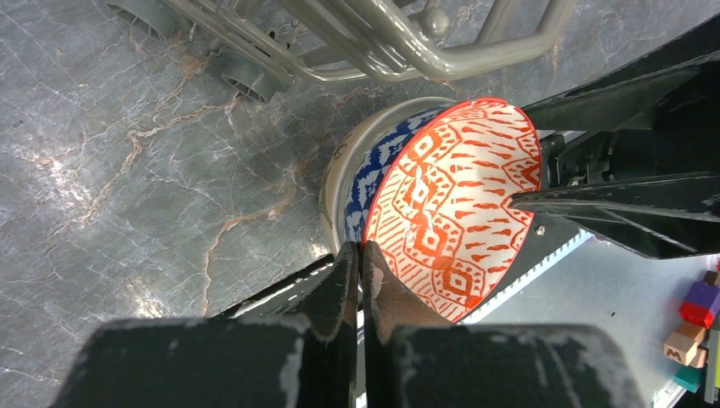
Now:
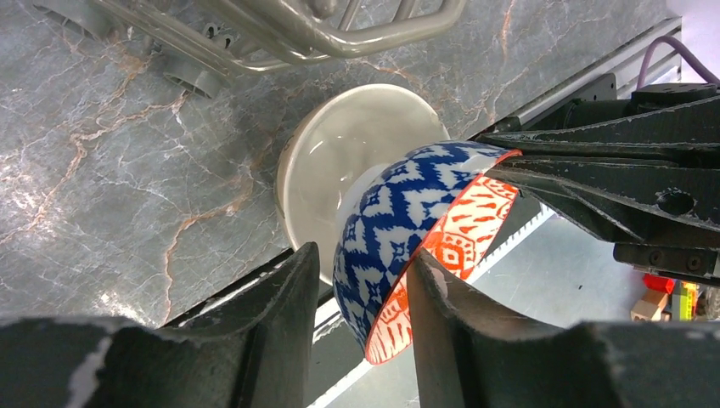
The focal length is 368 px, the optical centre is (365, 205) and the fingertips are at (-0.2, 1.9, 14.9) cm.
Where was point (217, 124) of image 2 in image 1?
[267, 127]
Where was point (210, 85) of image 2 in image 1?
[266, 88]
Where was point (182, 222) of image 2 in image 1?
[225, 223]
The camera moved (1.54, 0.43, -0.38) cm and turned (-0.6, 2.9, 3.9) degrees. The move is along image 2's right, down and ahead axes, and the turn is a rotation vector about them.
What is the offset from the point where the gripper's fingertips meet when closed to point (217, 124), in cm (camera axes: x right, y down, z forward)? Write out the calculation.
Same point in image 1: (267, 127)
Lens distortion: small
With the camera's turn undone = (267, 127) rotated by (0.6, -2.9, -3.9) degrees = (241, 129)
Parallax in x = 241 - 217 = 24 px
Pixels from centre = 241 - 365 = -124 px
Depth = (focal length * move right - pixels from centre * move ahead) / parallax = (368 * 1.54 - (-124) * (-0.38)) / 24 = (566.72 - 47.12) / 24 = 519.6 / 24 = 21.7 cm
Right of the camera = (x - centre x) * depth / focal length = (217 - 365) * 21.7 / 368 = -8.7 cm
Down from the camera = (y - centre y) * depth / focal length = (124 - 205) * 21.7 / 368 = -4.8 cm
From the fingertips = (right, down, depth) - fingertips = (-8.7, -4.8, 21.7) - (-0.2, 1.9, 14.9) = (-8.5, -6.7, 6.8) cm
Between the fingers? no
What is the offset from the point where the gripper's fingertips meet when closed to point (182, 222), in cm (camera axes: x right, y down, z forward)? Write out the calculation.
Same point in image 1: (225, 223)
Lens distortion: small
With the camera's turn undone = (225, 223) rotated by (0.6, -2.9, -3.9) degrees = (205, 230)
Parallax in x = 205 - 182 = 23 px
Pixels from centre = 205 - 365 = -160 px
Depth = (focal length * move right - pixels from centre * move ahead) / parallax = (368 * 1.54 - (-160) * (-0.38)) / 23 = (566.72 - 60.8) / 23 = 505.92 / 23 = 22.0 cm
Right of the camera = (x - centre x) * depth / focal length = (182 - 365) * 22.0 / 368 = -10.9 cm
Down from the camera = (y - centre y) * depth / focal length = (222 - 205) * 22.0 / 368 = 1.0 cm
From the fingertips = (right, down, depth) - fingertips = (-10.9, 1.0, 22.0) - (-0.2, 1.9, 14.9) = (-10.7, -0.9, 7.1) cm
Between the fingers? no
